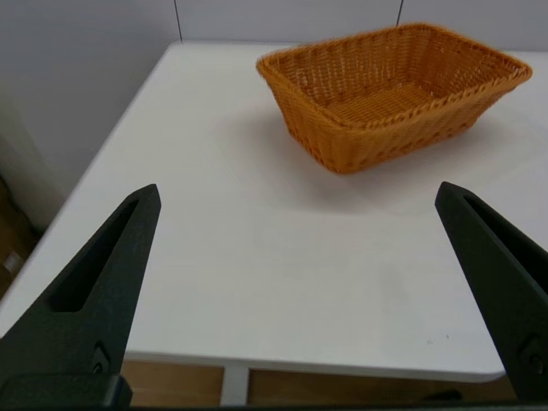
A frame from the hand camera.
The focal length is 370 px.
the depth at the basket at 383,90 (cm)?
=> 56.3 centimeters
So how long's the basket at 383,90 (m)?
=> 0.287 meters
